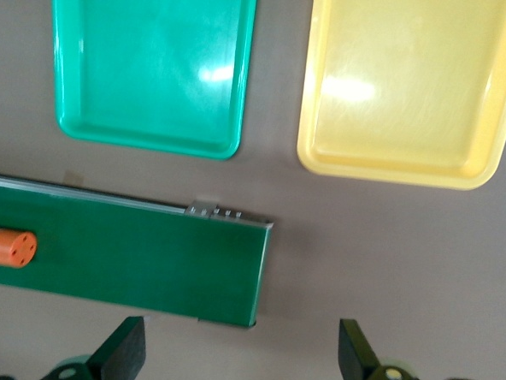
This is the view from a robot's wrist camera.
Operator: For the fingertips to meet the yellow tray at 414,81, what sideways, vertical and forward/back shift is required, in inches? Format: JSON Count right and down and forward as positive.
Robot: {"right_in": 8.1, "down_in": -7.6, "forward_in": 11.4}
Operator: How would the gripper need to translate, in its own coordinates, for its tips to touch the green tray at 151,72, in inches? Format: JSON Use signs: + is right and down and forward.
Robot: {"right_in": -5.6, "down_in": -8.2, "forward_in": 12.2}
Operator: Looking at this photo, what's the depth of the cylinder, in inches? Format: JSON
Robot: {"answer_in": 16.3}
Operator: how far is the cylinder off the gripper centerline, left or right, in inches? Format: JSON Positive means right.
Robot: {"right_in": -12.1}
